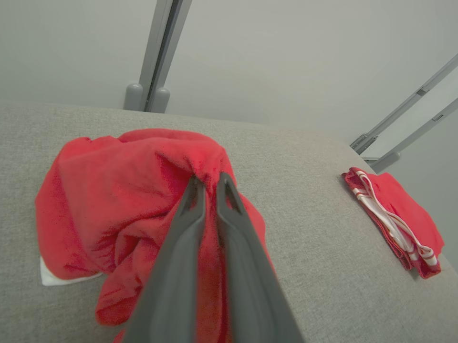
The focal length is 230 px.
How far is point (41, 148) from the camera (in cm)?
22.5
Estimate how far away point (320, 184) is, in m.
0.373
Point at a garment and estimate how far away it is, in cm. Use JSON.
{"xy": [402, 219], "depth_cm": 34.0}
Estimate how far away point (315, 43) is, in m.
0.631
